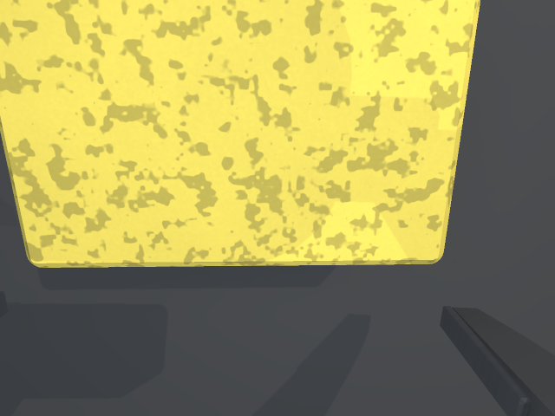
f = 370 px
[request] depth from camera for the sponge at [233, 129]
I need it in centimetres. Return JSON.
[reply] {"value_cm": 7.0}
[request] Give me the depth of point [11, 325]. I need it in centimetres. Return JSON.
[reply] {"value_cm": 12.6}
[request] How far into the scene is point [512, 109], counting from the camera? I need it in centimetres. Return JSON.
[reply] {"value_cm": 10.9}
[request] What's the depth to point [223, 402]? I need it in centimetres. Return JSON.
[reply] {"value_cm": 13.8}
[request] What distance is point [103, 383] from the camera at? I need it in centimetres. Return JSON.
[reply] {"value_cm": 13.4}
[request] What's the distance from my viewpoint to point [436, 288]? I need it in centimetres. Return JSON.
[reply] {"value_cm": 12.6}
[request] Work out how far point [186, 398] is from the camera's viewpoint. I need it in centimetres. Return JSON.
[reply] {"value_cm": 13.7}
